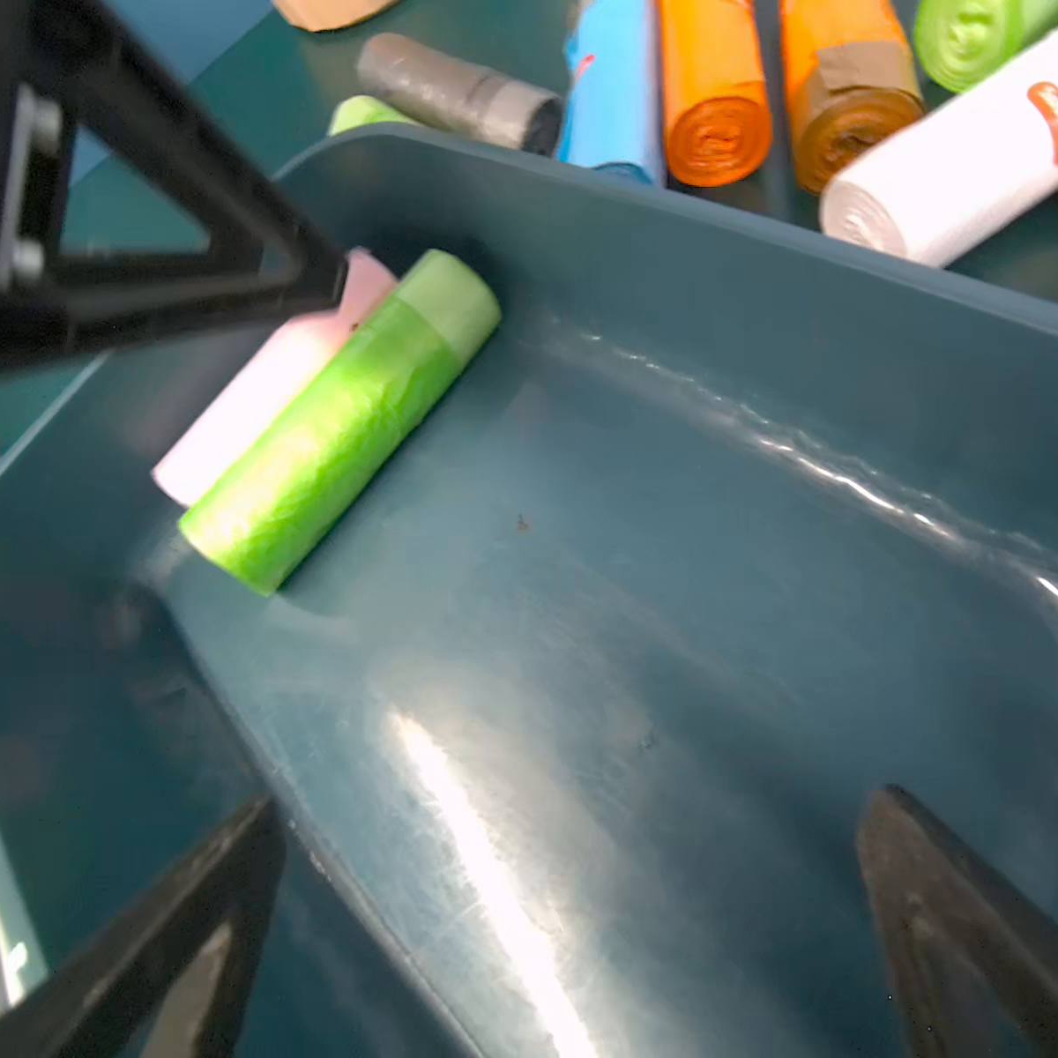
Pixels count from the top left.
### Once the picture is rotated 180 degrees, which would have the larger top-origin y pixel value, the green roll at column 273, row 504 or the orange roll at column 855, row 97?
The orange roll

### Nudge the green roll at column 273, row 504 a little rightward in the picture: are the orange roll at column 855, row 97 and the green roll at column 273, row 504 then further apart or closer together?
Closer together

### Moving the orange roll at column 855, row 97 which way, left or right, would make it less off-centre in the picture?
Left

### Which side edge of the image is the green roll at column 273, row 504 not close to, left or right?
Right

